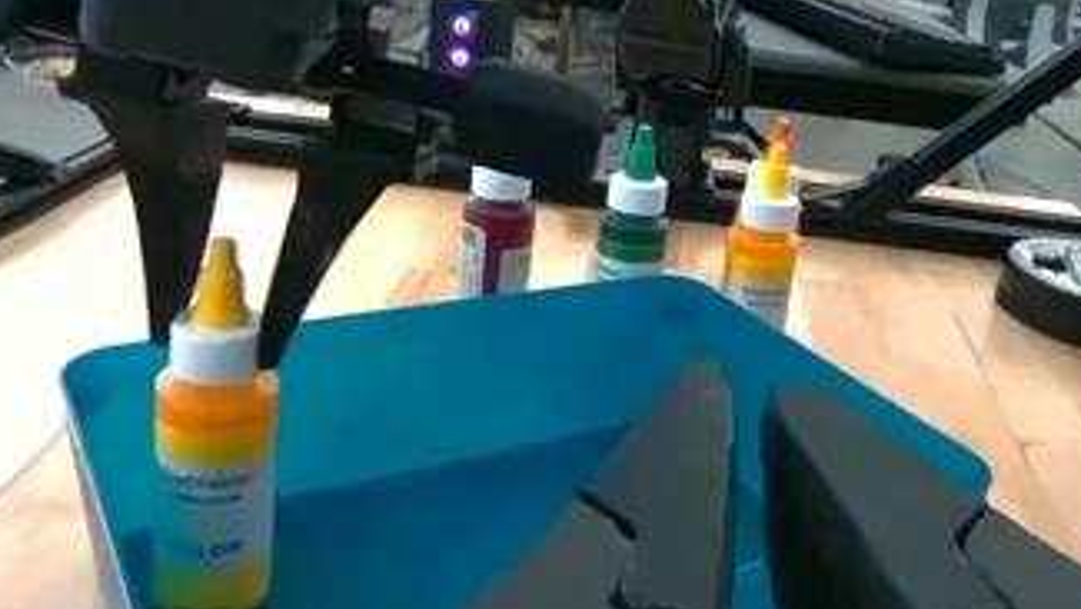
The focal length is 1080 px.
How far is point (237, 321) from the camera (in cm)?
31.8
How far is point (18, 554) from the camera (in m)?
0.383
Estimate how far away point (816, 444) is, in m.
0.086
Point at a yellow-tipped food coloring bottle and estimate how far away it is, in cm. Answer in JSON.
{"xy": [211, 490], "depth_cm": 33.3}
